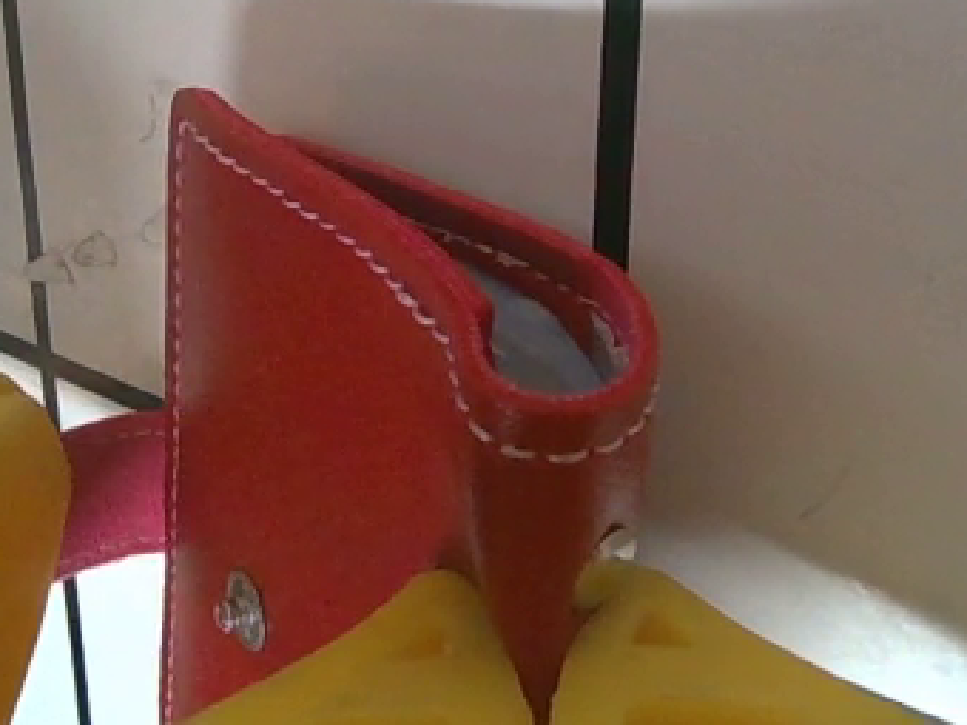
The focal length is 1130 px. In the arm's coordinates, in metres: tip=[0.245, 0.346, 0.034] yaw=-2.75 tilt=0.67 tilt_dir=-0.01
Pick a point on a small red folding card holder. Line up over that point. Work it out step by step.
Small red folding card holder: pixel (410, 373)
Spot straight below the gripper: (675, 541)
Offset right in the image ≈ -0.009 m
Offset up in the image ≈ 0.024 m
Image right, in the arm's axes = (cos(yaw), sin(yaw)) = (cos(-2.75), sin(-2.75)) = (-0.924, -0.382)
Image up, in the arm's axes = (-sin(yaw), cos(yaw)) = (0.382, -0.924)
Move = offset right × image right + offset up × image up = -0.009 × (-0.924, -0.382) + 0.024 × (0.382, -0.924) = (0.017, -0.019) m
New position = tip + move = (0.245, 0.346) + (0.017, -0.019) = (0.262, 0.327) m
Length of the move = √(0.017² + (-0.019)²) = 0.025 m
Lined up already (within 0.02 m)? 0.025 ≥ 0.02, so no
